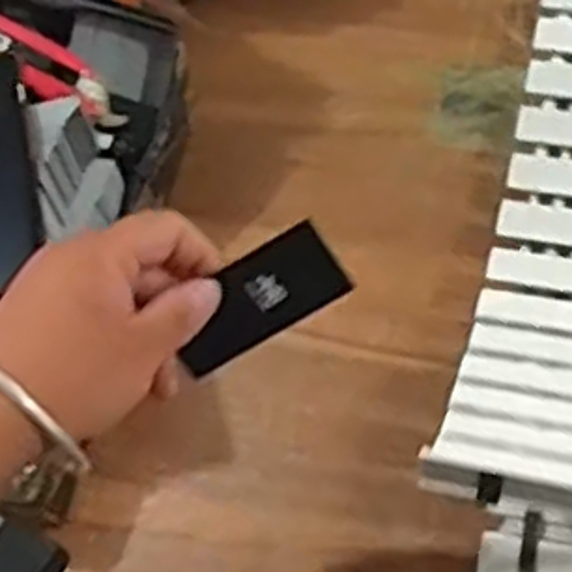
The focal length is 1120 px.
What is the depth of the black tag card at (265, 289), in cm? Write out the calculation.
Opposite edges: (177, 356), (337, 259)
Physical size ≈ 8.5 cm
Size in the image = √((337 − 177)² + (356 − 259)²) = 187 px
Depth = focal length × physical size / size in the image = 1120 × 8.5 / 187 = 50.9 cm
